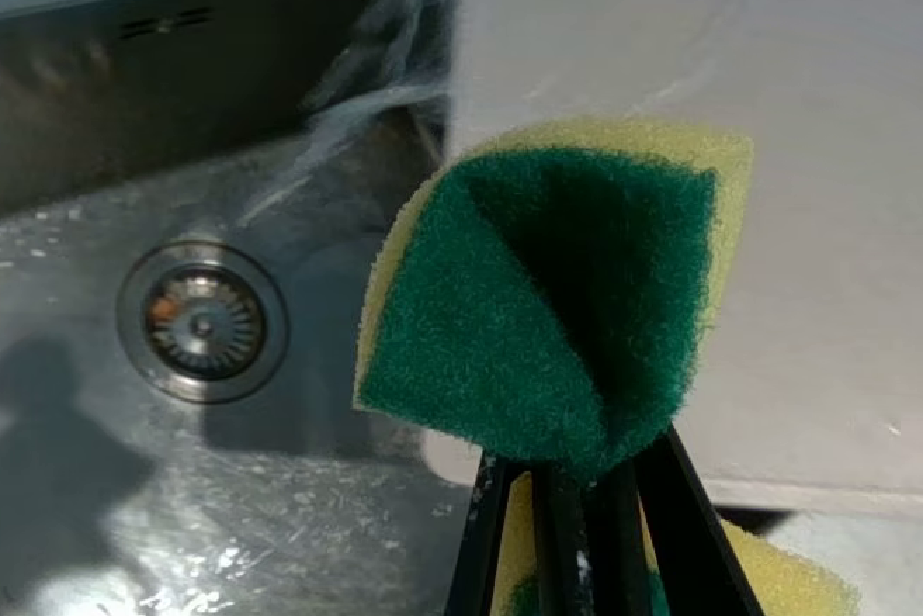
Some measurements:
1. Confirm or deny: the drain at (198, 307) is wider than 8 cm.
Yep
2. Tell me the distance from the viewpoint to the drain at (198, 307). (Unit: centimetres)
Its depth is about 65.8 cm.
